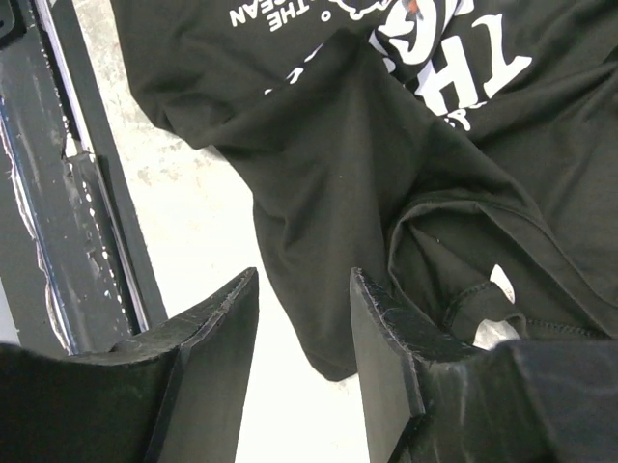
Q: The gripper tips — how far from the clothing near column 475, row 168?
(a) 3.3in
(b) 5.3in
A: (b)
